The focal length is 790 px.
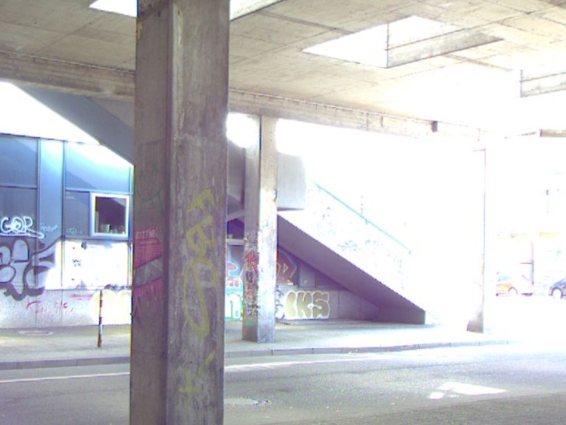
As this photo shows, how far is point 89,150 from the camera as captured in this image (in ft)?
57.9

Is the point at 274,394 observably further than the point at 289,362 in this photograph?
No

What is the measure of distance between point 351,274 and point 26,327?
30.4 feet

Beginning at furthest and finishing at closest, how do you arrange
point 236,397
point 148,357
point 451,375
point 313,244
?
point 313,244, point 451,375, point 236,397, point 148,357

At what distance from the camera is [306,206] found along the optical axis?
1924cm

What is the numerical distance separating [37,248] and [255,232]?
4879 millimetres

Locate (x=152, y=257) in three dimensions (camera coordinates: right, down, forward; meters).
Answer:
(-0.89, 0.29, 5.27)

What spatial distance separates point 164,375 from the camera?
16.9 feet

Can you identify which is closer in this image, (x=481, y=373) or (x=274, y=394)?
(x=274, y=394)

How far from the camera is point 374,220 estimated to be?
2076cm

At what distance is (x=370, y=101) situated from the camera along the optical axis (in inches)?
704

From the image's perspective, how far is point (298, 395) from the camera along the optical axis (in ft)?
29.2

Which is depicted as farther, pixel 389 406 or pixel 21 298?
pixel 21 298

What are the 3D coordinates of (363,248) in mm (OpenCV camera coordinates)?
(1980, 907, 20502)

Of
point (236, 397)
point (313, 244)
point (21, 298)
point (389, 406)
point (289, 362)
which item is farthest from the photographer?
point (313, 244)

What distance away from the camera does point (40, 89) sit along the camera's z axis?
14.8 meters

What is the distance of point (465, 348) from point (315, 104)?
18.7ft

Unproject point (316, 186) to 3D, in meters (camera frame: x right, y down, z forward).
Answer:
(0.75, -0.60, 19.55)

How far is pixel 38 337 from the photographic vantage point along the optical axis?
1407cm

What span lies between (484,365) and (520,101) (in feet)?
23.5

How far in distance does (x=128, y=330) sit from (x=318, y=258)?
16.0 metres

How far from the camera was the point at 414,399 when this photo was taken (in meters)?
8.86

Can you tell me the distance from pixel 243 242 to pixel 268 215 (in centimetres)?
72
